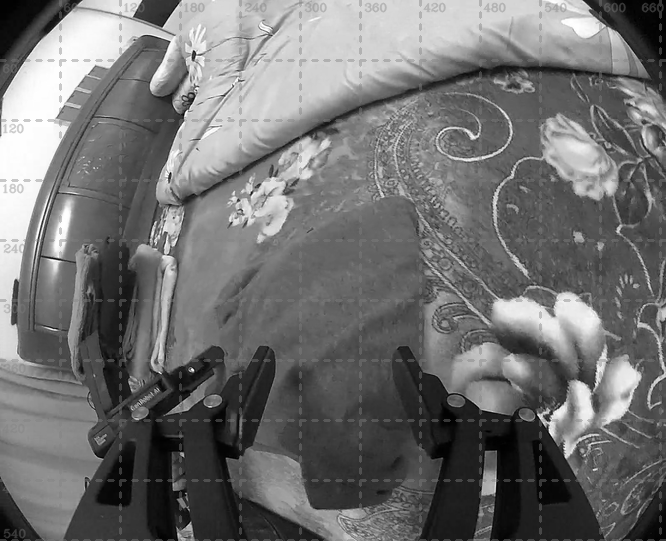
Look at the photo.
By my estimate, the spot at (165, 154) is 0.900 m from the camera.
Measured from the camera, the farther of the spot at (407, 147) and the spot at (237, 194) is the spot at (237, 194).
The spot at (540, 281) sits 0.127 m from the camera.
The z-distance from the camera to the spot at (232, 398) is 0.078 m.
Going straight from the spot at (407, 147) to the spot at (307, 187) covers 0.129 m.
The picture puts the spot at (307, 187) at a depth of 0.288 m.
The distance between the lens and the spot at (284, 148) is 0.334 m.
